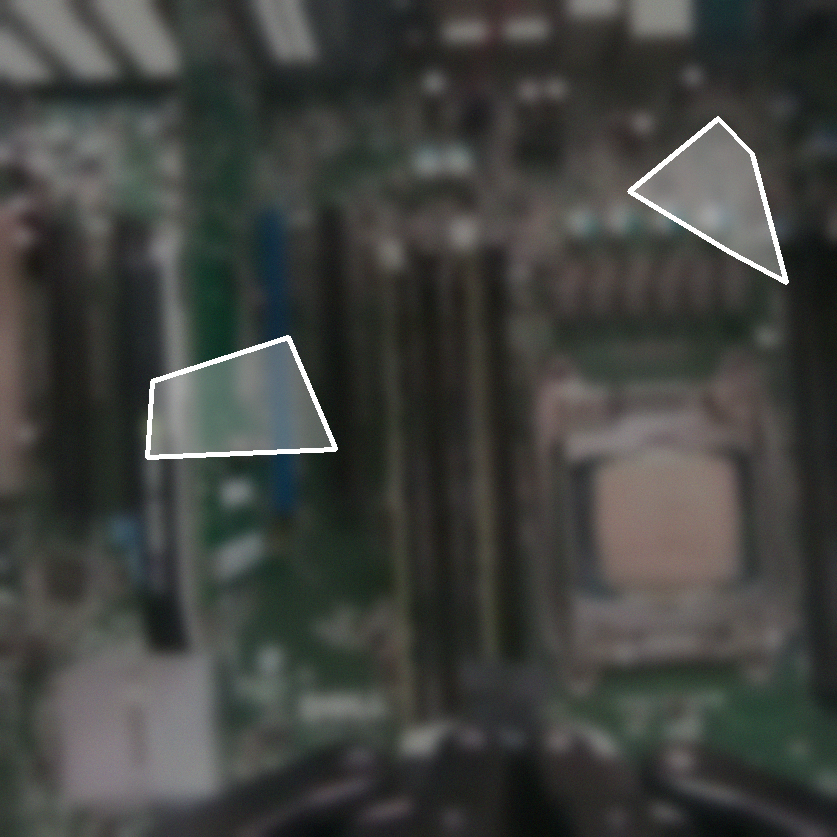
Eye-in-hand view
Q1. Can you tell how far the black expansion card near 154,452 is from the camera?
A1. 142 mm

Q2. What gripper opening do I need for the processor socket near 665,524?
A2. 43 mm

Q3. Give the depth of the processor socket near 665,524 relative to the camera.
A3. 206 mm

